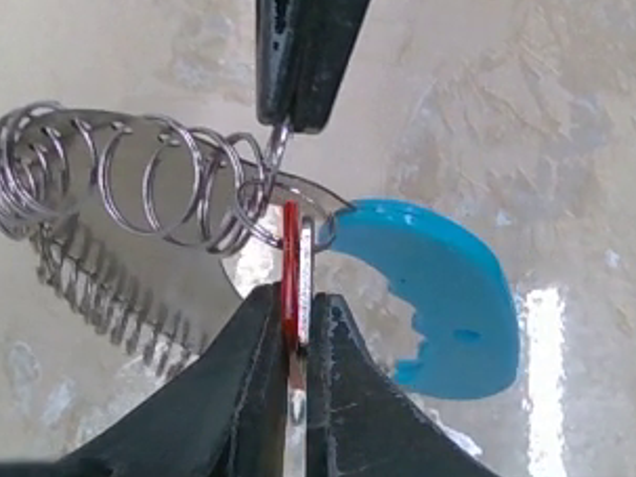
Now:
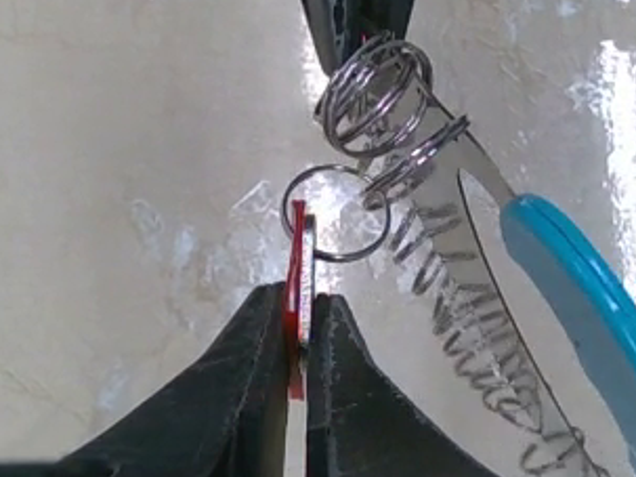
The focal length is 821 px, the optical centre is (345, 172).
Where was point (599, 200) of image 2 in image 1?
[516, 420]
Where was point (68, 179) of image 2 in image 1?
out of view
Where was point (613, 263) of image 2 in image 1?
out of view
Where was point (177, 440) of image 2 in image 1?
on the gripper
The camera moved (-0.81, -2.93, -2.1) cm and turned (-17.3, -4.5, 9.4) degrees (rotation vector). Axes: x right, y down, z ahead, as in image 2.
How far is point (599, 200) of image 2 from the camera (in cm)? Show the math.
Same point in image 1: (516, 420)
Lens distortion: small
Corrected for the turn = (516, 420) rotated by (17.3, 4.5, -9.4) degrees = (594, 133)
Shift in y = 133 - 200 = -67 px
Pixels from centre = 133 - 172 = -39 px
Depth = (focal length · move down - pixels from centre · move ahead) / shift = (821 · (-2.93) - (-39) · (-2.1)) / (-67) = (-2405.53 - 81.9) / (-67) = -2487.43 / (-67) = 37.1 cm
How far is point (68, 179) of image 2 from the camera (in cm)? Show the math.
Same point in image 1: out of view, so can't triangulate
Estimated depth ≈ 39.8 cm
